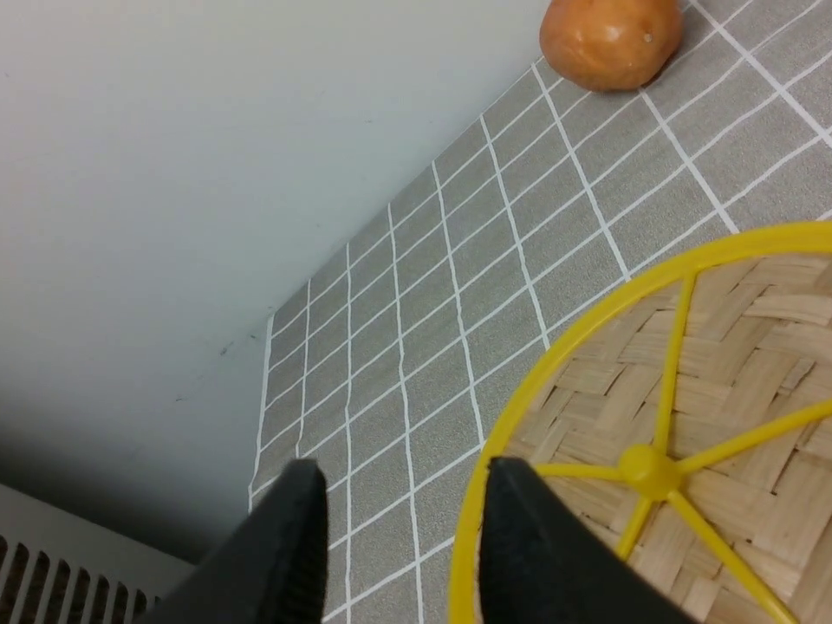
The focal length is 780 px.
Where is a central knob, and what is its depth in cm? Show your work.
Position in the image: (647, 469)
Edges: (635, 489), (664, 454)
Apparent span = sqrt((664 - 635)^2 + (489 - 454)^2) = 45 px
Actual span: about 1.4 cm
Distance from the camera = focal length * actual span / apparent span = 780 * 1.4 / 45 = 24.3 cm
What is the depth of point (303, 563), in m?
0.093
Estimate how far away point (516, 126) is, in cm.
49.4
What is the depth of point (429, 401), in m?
0.410
